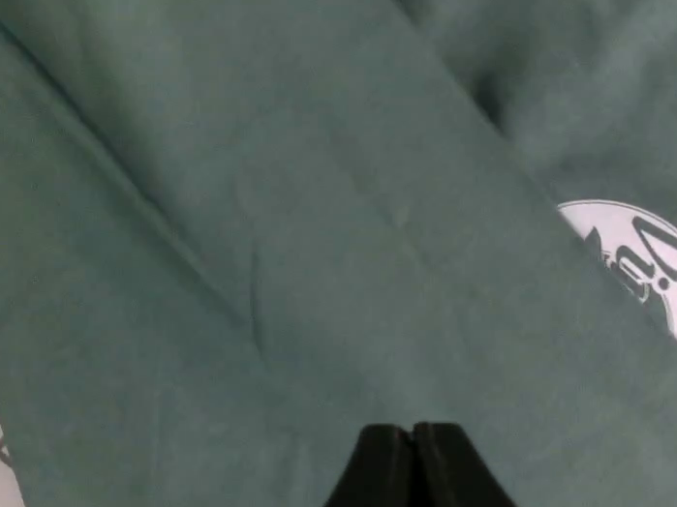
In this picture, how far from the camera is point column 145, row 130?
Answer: About 293 mm
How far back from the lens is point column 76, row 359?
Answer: About 288 mm
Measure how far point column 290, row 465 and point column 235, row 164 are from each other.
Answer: About 100 mm
